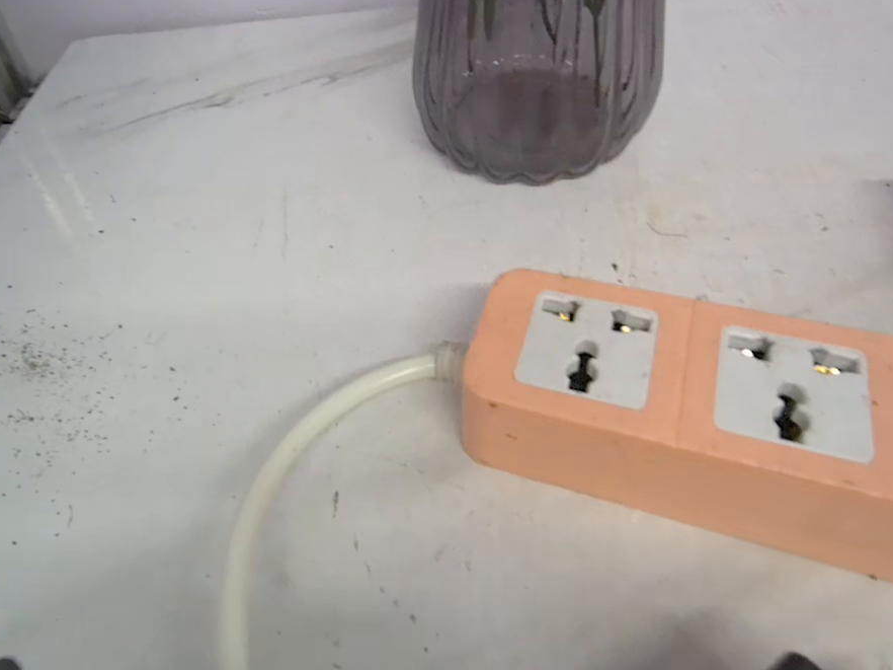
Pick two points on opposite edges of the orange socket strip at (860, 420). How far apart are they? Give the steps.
True span ≈ 5.6 cm
Edges: (821, 561), (884, 335)
Span in the image = √((884 − 821)² + (561 − 335)²) = 235 px
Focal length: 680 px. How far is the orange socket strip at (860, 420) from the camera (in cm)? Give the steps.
Distance from the camera = focal length × true span / span in the image = 680 × 5.6 / 235 = 16.2 cm
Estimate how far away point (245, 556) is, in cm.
19.3
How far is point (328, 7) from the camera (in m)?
0.410
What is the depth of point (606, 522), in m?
0.187
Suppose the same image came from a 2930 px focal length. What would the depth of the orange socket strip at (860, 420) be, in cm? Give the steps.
Distance from the camera = focal length × true span / span in the image = 2930 × 5.6 / 235 = 69.8 cm
